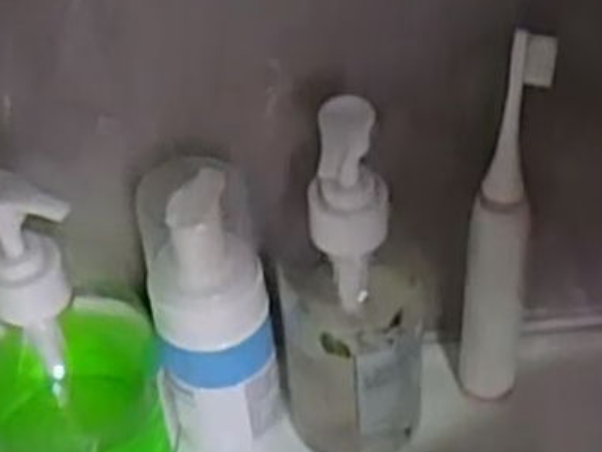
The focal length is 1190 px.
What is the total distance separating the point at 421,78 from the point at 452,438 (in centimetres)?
16.7

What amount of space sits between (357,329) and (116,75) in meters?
0.13

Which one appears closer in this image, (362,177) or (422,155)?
(362,177)

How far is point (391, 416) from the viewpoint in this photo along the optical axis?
0.50 meters

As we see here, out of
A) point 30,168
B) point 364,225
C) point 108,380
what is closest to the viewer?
point 364,225

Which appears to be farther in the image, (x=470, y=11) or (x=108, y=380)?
(x=108, y=380)

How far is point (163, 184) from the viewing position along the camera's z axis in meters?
0.46

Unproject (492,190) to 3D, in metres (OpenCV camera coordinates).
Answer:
(0.075, -0.014, 0.462)

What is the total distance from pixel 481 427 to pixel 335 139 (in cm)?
18.2

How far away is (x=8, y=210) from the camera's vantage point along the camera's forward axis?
1.375 ft

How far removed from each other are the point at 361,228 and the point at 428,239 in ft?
0.29

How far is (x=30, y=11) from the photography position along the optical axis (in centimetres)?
43.7

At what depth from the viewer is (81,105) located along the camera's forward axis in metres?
0.47

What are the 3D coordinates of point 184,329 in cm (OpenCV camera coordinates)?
(-4.5, 4.0, 46.9)

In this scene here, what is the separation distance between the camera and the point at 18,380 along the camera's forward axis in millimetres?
522

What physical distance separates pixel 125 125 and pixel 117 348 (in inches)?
4.49

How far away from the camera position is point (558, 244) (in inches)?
20.89

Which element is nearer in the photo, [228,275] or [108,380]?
[228,275]

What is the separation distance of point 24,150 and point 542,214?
0.721 feet

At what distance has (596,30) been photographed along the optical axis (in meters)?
0.46

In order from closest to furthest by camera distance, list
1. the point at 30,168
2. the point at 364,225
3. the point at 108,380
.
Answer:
the point at 364,225
the point at 30,168
the point at 108,380

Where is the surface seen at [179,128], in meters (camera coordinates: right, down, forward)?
(-0.048, -0.039, 0.481)

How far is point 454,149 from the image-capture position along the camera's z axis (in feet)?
1.63
